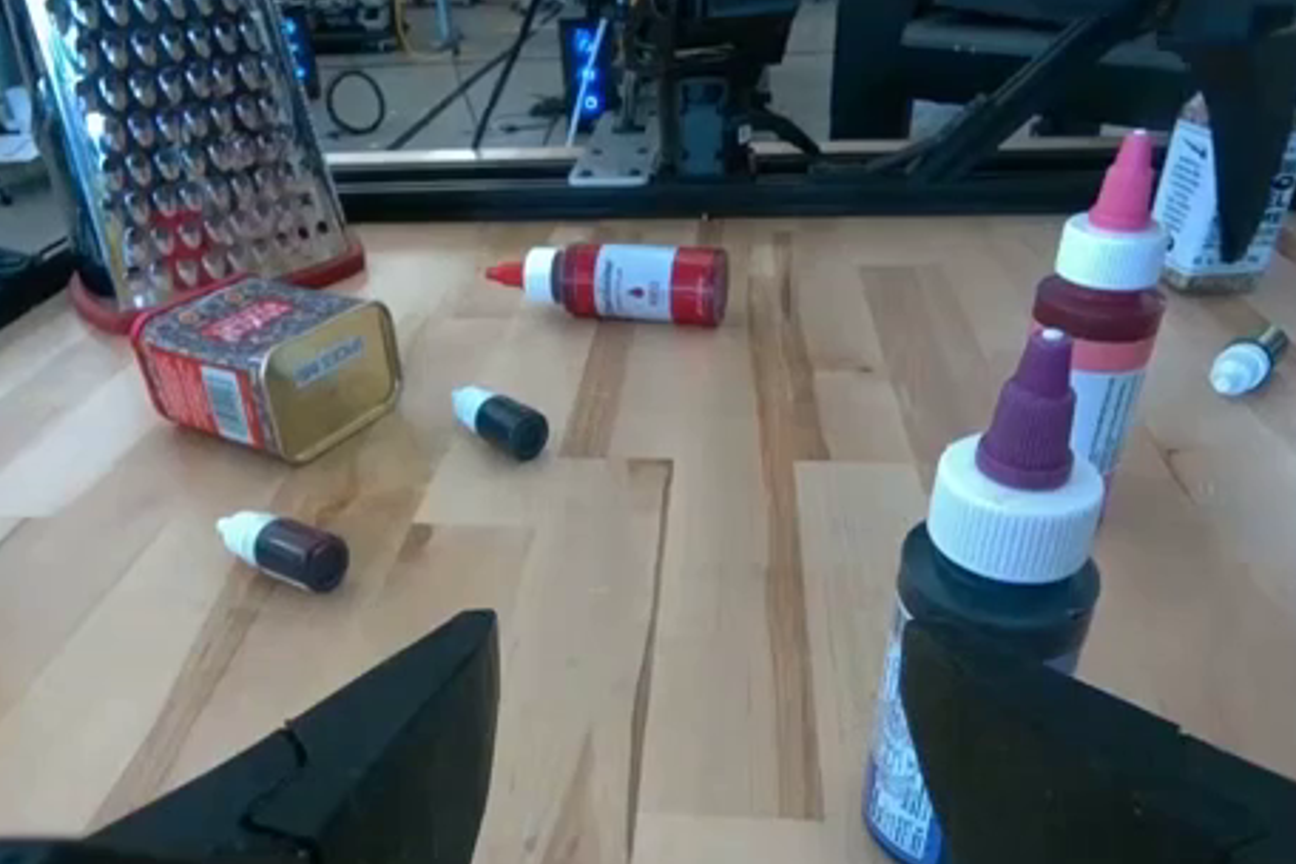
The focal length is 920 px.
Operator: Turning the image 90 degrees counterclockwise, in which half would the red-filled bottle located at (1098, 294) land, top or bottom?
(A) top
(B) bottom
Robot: (A) top
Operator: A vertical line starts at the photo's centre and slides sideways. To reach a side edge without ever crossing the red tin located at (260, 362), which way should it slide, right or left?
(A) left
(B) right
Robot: (B) right
